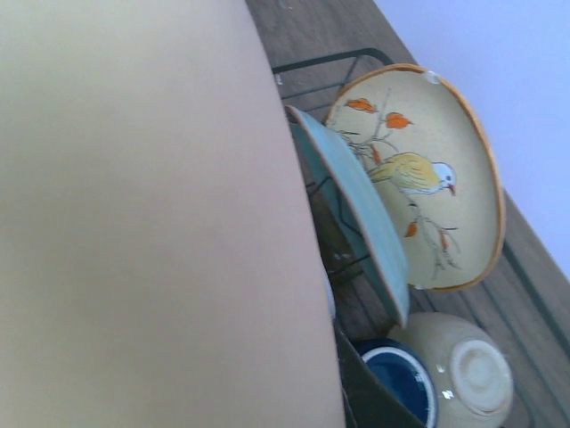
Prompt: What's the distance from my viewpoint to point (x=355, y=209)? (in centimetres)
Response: Roughly 19.5cm

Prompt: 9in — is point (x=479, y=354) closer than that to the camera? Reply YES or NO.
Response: NO

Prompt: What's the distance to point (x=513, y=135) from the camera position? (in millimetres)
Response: Roughly 457mm

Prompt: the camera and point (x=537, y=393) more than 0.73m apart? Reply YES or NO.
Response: NO

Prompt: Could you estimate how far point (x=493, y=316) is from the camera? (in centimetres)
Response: Roughly 41.2cm

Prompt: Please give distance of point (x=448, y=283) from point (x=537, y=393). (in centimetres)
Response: Roughly 23.6cm

